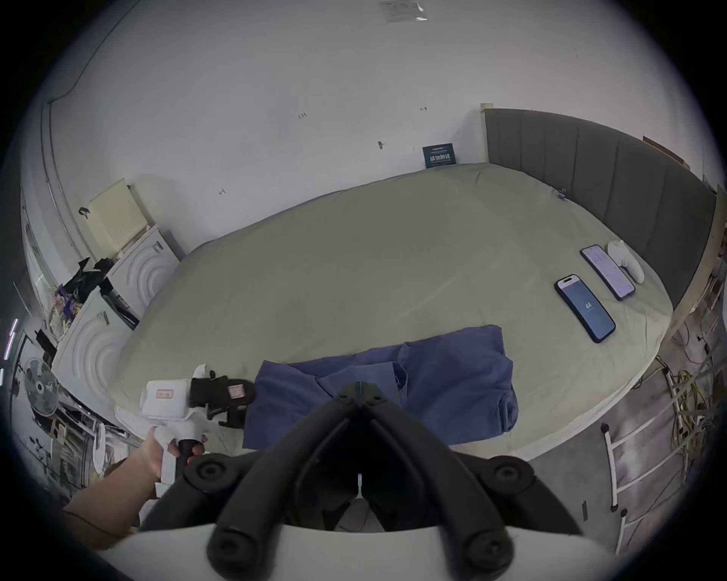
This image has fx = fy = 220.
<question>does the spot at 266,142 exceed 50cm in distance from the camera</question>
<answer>Yes</answer>
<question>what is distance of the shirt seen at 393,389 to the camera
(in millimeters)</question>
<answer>Close to 248mm.</answer>
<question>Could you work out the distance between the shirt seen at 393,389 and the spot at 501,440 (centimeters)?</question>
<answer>That's roughly 16.2cm.</answer>
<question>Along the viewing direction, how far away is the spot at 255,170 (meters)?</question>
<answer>0.995m, roughly.</answer>
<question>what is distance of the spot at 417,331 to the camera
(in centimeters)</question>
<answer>The camera is 34.2cm from the spot at 417,331.</answer>
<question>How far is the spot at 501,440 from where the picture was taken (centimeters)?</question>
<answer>Depth: 18.9cm.</answer>
